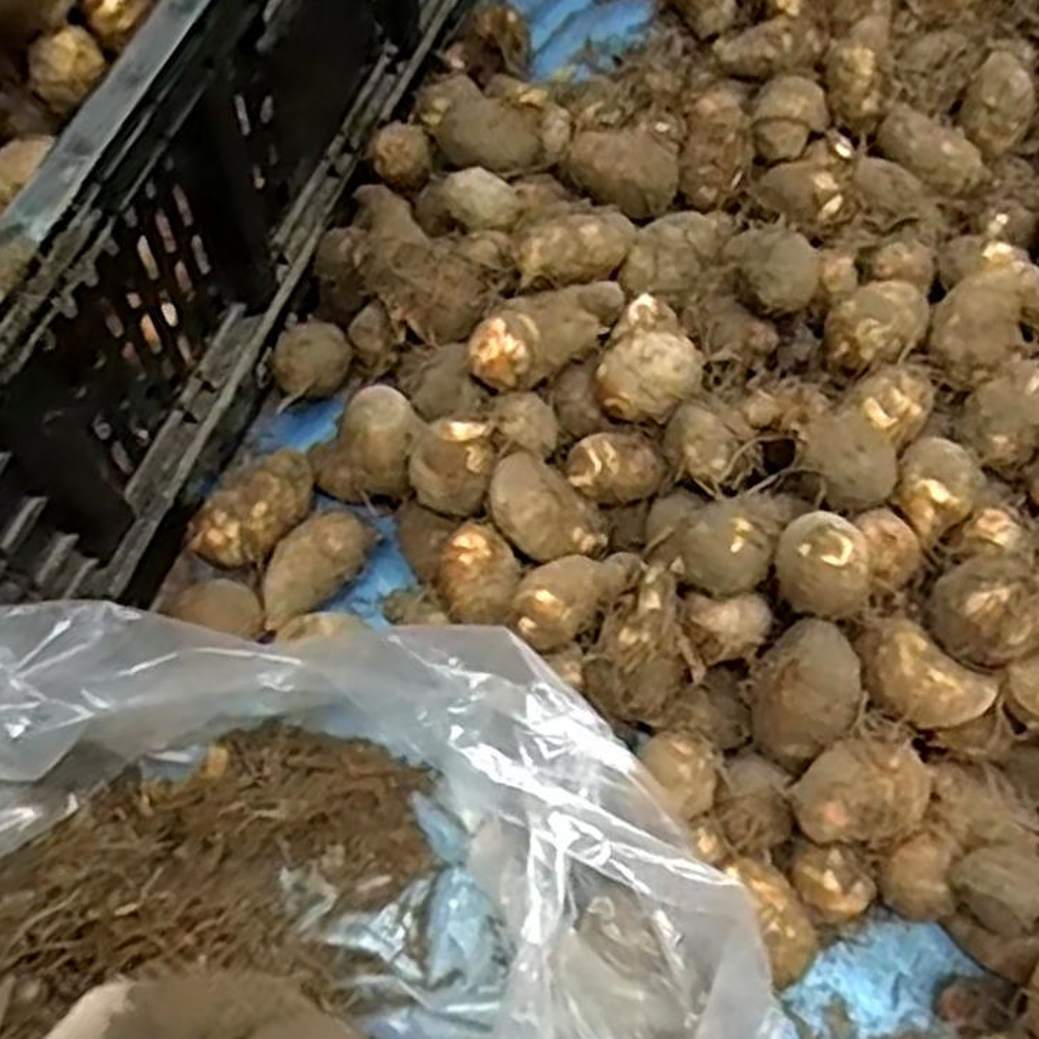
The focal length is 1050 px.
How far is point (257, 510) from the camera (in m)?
0.492
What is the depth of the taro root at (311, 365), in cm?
54.6
